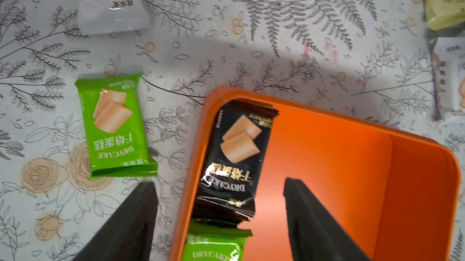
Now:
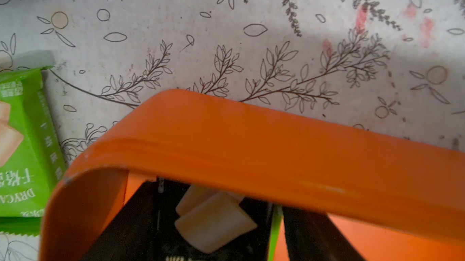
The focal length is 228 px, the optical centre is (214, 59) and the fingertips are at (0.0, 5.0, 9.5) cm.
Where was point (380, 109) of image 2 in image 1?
[318, 94]
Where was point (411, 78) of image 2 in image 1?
[330, 78]
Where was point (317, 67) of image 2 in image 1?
[287, 73]
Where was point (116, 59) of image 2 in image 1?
[181, 69]
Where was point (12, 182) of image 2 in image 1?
[119, 142]
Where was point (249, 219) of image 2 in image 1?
[256, 148]
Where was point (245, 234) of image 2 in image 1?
[252, 155]
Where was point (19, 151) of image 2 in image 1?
[126, 122]
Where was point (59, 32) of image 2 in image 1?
[148, 54]
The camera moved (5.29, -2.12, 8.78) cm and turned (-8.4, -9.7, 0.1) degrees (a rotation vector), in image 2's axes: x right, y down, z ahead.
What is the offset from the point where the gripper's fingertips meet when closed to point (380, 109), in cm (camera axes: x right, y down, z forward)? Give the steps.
Match in image 1: (318, 94)
Lens distortion: small
With the camera's turn undone = (318, 94) rotated by (8.4, 9.7, -0.1) degrees = (367, 62)
Parallax in y = 62 − 109 = -47 px
Pixels from centre = 62 − 59 = 3 px
Depth = (focal length × move down − pixels from centre × move ahead) / parallax = (228 × (-2.12) − 3 × 8.78) / (-47) = (-483.36 − 26.34) / (-47) = -509.7 / (-47) = 10.8 cm
Right of the camera ≈ 7.9 cm
Down from the camera ≈ 2.2 cm
From the fingertips = (right, down, depth) − fingertips = (7.9, 2.2, 10.8) − (0.0, 5.0, 9.5) = (7.9, -2.8, 1.3) cm
Between the fingers? no
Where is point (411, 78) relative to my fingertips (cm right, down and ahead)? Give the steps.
Match in image 1: (330, 78)
Lens distortion: small
With the camera's turn undone = (330, 78) rotated by (8.4, 9.7, -0.1) degrees = (384, 44)
Parallax in y = 44 − 78 = -34 px
Pixels from centre = 44 − 59 = -15 px
Depth = (focal length × move down − pixels from centre × move ahead) / parallax = (228 × (-2.12) − (-15) × 8.78) / (-34) = (-483.36 − (-131.7)) / (-34) = -351.66 / (-34) = 10.3 cm
Right of the camera = (x − centre x) × depth / focal length = (411 − 214) × 10.3 / 228 = 8.9 cm
Down from the camera = (y − centre y) × depth / focal length = (78 − 59) × 10.3 / 228 = 0.9 cm
From the fingertips = (right, down, depth) − fingertips = (8.9, 0.9, 10.3) − (0.0, 5.0, 9.5) = (8.9, -4.1, 0.8) cm
Between the fingers? no
